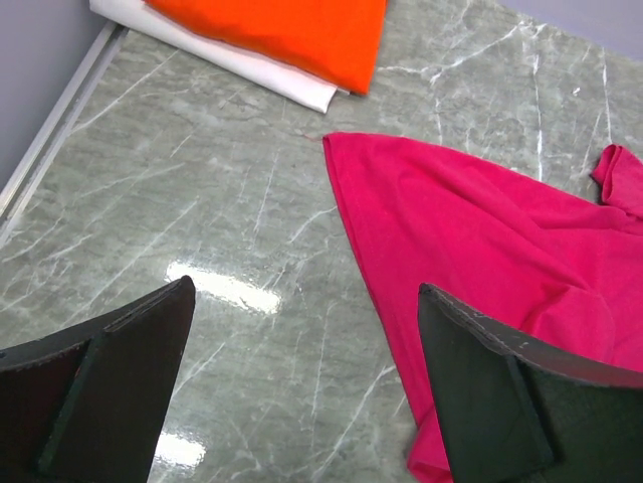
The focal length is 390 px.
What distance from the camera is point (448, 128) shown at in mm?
436

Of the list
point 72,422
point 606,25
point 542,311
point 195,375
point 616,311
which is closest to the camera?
point 72,422

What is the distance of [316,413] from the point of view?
334 millimetres

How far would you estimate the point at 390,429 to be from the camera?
13.42 inches

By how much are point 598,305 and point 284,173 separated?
1.077ft

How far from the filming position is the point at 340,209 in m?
0.385

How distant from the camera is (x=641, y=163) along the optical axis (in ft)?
1.491

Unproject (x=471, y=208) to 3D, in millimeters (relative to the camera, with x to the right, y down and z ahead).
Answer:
(156, -36, 404)

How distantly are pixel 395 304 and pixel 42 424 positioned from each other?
1.057 ft

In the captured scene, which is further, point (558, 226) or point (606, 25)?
point (606, 25)

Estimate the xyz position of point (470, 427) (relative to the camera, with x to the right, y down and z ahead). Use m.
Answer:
(0.037, 0.045, 0.096)

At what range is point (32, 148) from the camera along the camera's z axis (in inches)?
14.25

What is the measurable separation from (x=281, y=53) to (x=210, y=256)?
208 mm

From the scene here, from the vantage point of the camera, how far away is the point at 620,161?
1.464 ft

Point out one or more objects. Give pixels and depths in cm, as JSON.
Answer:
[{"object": "orange shirt", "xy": [291, 30], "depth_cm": 37.4}, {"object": "white board", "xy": [250, 70], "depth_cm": 39.5}, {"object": "red shirt", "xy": [483, 231], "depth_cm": 40.0}]

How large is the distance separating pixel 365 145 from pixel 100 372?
351 mm

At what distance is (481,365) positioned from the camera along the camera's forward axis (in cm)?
9.0

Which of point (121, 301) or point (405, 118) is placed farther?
point (405, 118)
